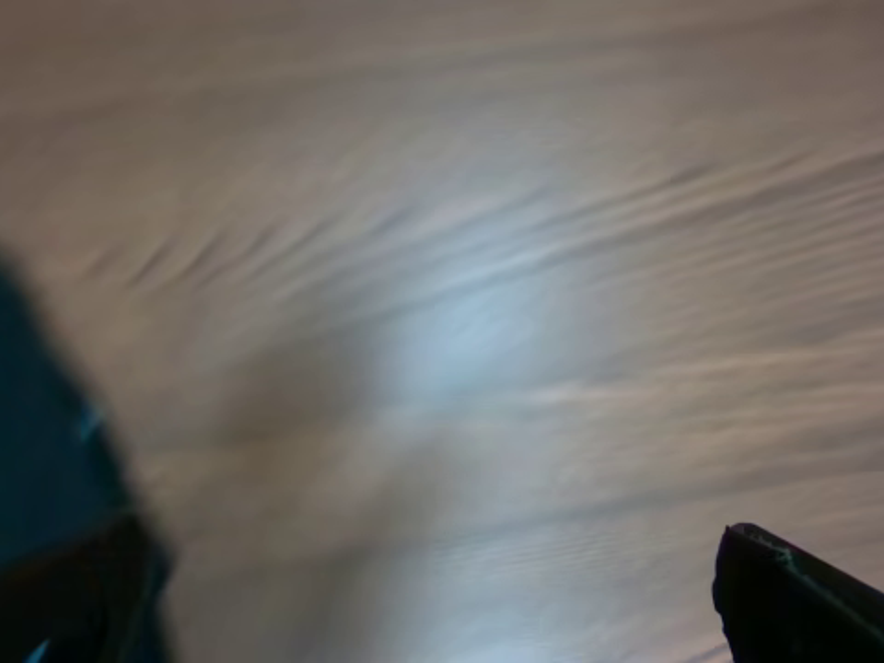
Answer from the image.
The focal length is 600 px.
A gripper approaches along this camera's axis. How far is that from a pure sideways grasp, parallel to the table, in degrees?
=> 83
